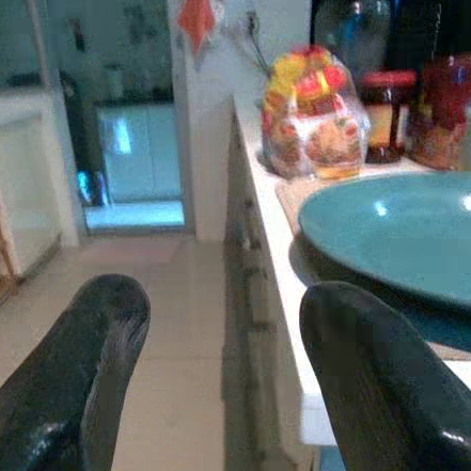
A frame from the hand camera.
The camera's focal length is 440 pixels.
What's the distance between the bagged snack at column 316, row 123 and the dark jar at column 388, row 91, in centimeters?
10.8cm.

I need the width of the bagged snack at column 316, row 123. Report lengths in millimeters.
118mm.

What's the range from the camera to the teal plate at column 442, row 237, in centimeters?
31.3cm.

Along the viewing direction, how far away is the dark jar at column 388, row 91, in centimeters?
52.2cm.

